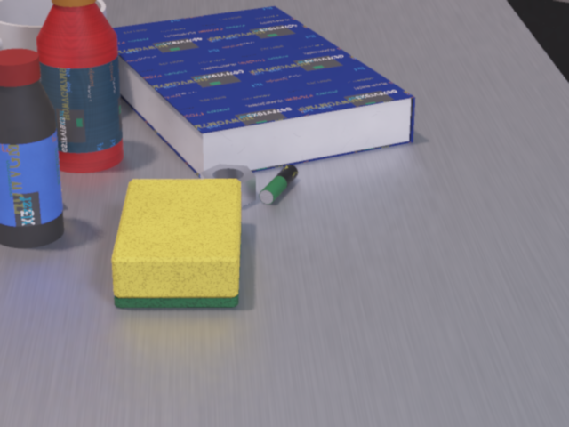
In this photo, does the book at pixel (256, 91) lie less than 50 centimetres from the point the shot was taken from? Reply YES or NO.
NO

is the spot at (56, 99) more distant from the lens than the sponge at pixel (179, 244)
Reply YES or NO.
YES

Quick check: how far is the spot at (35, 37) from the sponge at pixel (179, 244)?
27.3 centimetres

